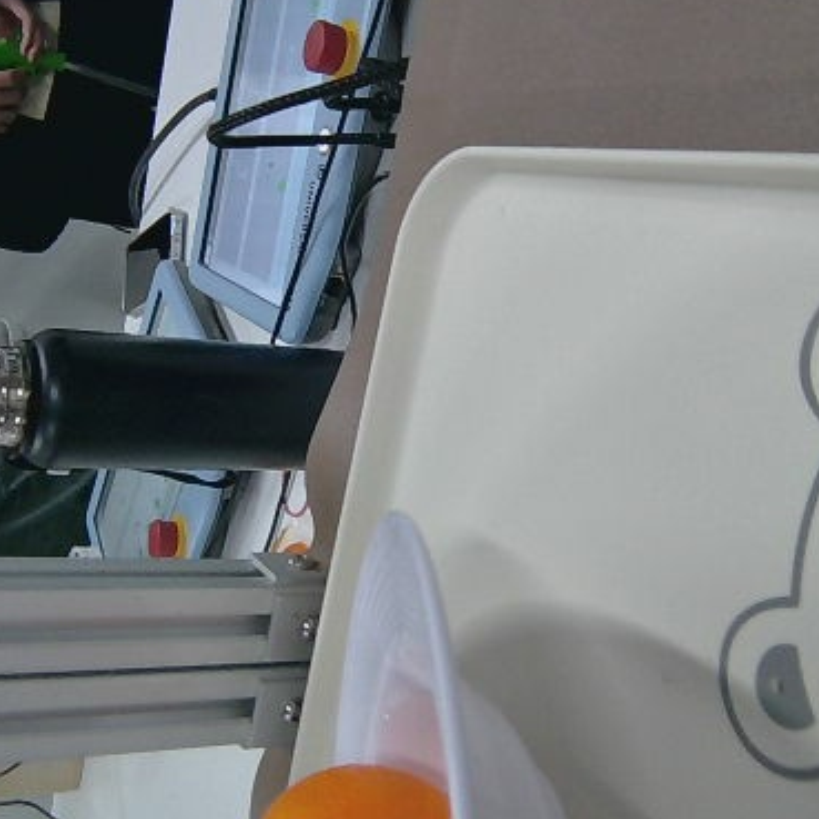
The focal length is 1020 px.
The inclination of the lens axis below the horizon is 33°.
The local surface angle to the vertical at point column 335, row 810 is 31°.
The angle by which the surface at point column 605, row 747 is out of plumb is 89°.
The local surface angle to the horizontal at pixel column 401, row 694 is 15°.
